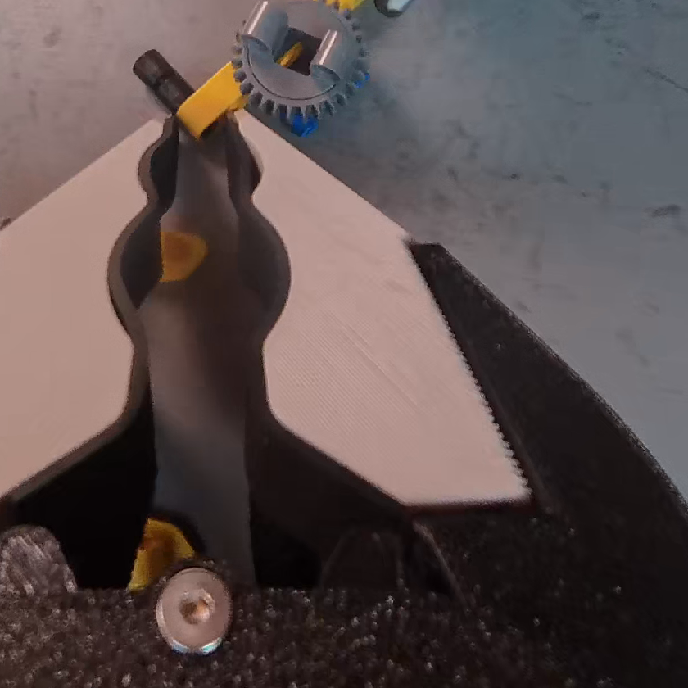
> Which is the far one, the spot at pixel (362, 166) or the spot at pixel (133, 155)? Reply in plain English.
Looks like the spot at pixel (362, 166).
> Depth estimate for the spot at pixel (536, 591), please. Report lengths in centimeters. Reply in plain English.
Somewhere near 6.8 centimetres.
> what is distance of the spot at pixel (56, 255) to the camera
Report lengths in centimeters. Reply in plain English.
Around 8.8 centimetres.
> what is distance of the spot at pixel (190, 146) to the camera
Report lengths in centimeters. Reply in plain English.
Close to 14.4 centimetres.
